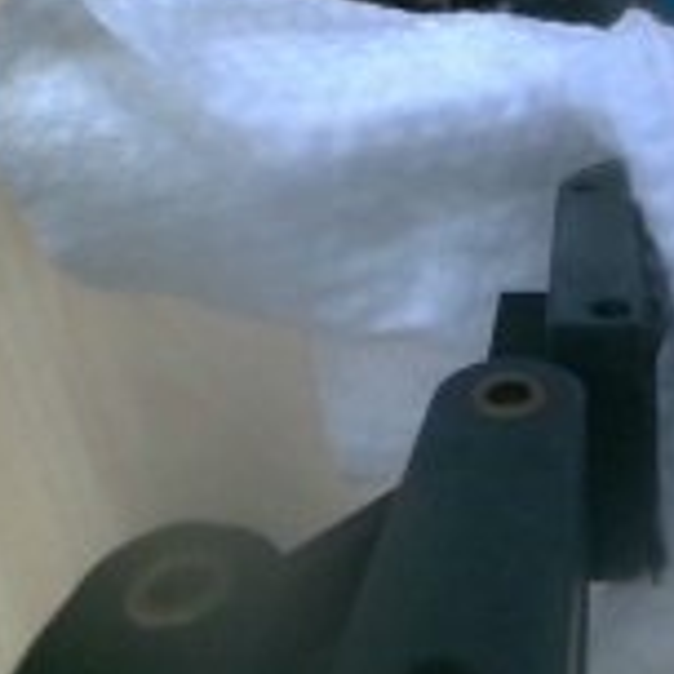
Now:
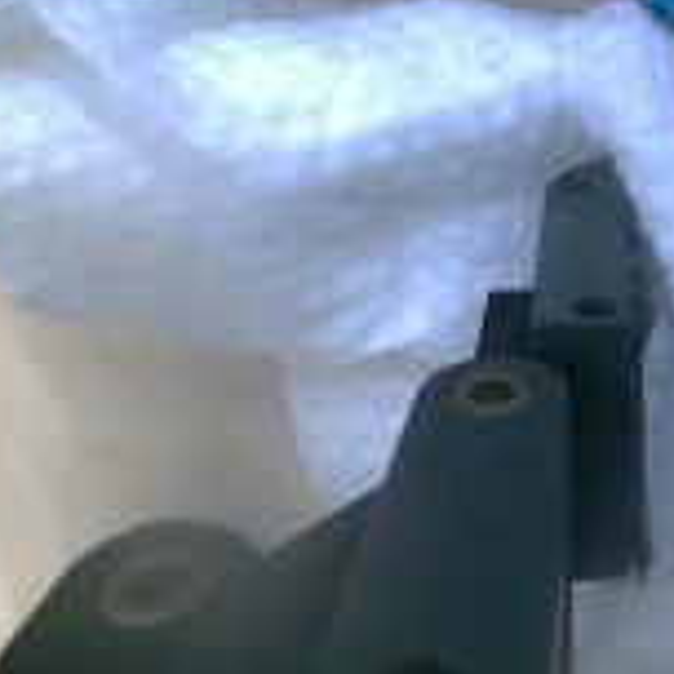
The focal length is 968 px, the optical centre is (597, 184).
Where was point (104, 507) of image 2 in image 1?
hidden
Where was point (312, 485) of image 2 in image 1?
hidden
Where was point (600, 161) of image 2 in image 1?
moved
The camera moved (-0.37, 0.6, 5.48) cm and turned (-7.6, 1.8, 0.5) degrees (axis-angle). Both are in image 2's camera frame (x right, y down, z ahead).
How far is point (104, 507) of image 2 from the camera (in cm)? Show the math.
In image 1: hidden, so can't triangulate
Depth ≈ 11.3 cm
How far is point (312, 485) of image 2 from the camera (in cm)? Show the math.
In image 1: hidden, so can't triangulate
Depth ≈ 9.9 cm
